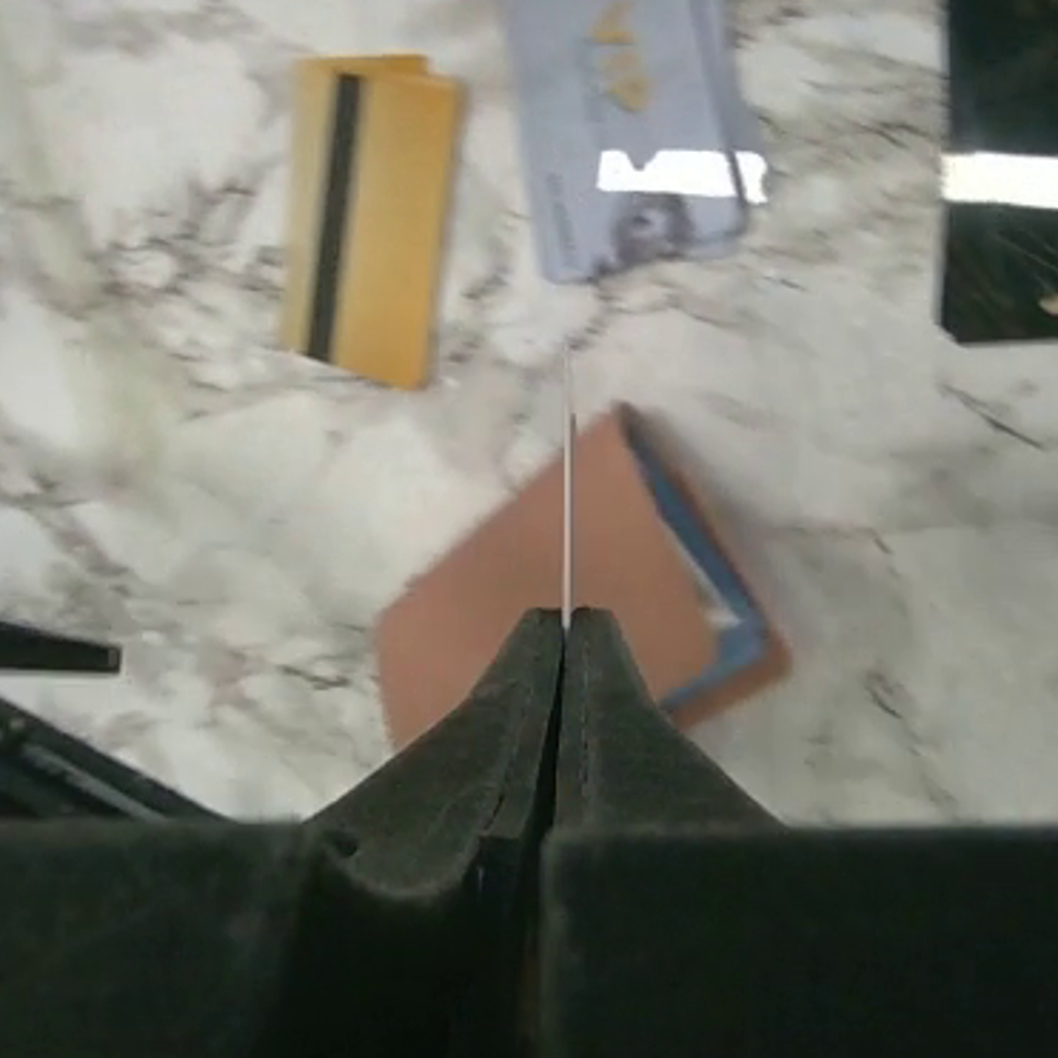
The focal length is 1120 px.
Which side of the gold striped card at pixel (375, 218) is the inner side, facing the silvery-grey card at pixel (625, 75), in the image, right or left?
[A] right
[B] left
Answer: A
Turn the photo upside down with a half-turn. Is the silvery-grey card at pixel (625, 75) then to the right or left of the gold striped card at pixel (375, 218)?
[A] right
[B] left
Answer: B
